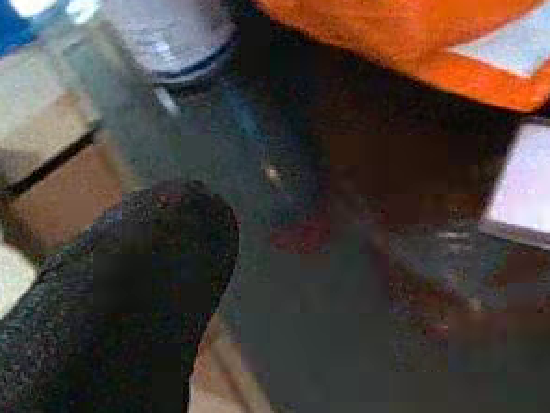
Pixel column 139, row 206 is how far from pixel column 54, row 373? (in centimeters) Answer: Around 2.6 cm.
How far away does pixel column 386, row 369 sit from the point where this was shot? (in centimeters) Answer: Pixel column 386, row 369 sits about 29.5 cm away.
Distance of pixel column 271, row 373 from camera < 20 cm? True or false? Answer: false
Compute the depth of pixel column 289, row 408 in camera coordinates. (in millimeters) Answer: It's about 304 mm away.
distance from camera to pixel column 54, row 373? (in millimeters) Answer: 67 mm or so.
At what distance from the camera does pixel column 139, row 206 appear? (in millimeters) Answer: 89 mm or so.
